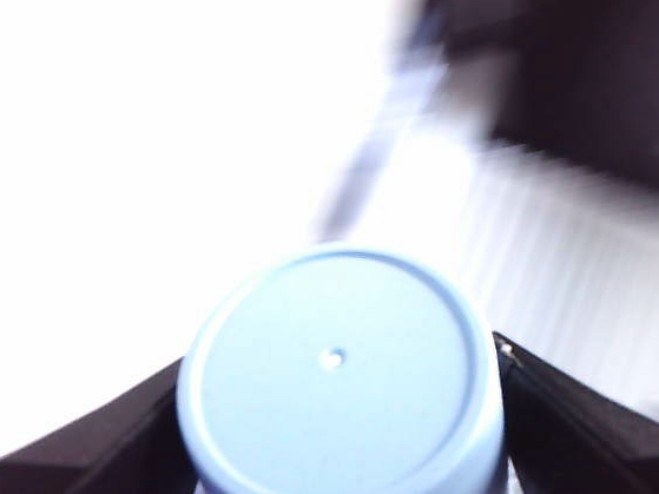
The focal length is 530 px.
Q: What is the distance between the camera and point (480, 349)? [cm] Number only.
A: 8.9
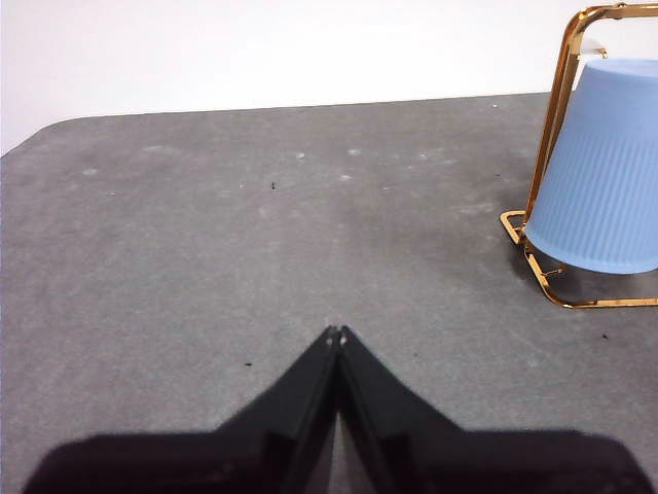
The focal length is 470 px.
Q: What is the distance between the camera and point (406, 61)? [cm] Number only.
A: 69.6
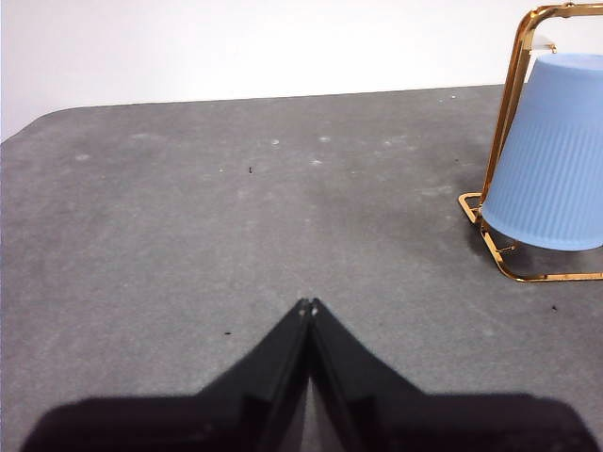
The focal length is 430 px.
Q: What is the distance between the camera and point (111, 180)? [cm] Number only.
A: 47.2
